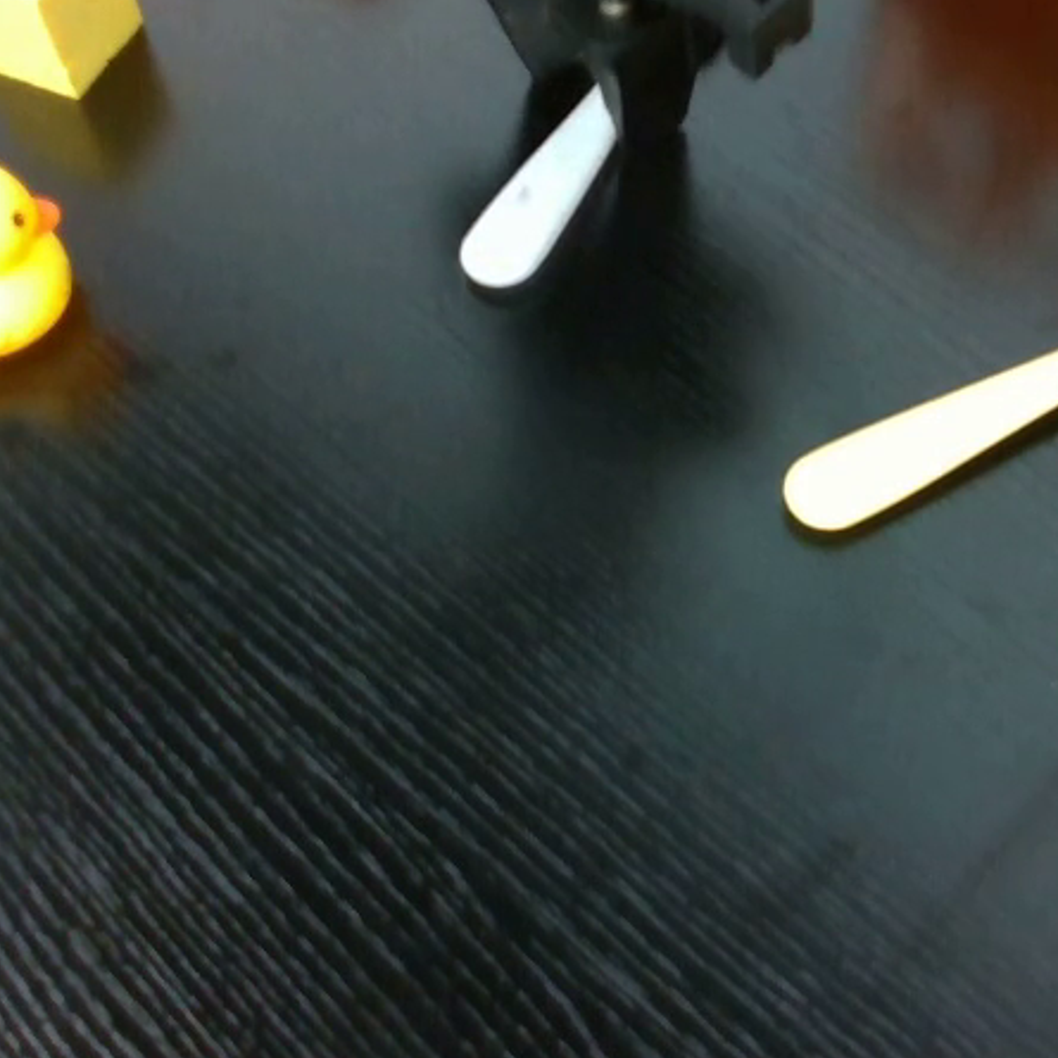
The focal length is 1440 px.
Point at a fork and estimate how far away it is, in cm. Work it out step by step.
Position in the image: (538, 198)
Edge pixels: (519, 169), (575, 214)
Size in pixels = √((575 − 519)² + (214 − 169)²) = 72 px
Real size ≈ 2.1 cm
Distance from the camera = focal length × real size ÷ size in pixels = 1440 × 2.1 ÷ 72 = 42.0 cm
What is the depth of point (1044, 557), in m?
0.372
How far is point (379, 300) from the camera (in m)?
0.393
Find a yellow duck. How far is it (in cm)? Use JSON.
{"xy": [10, 267], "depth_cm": 35.7}
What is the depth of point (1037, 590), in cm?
36.7
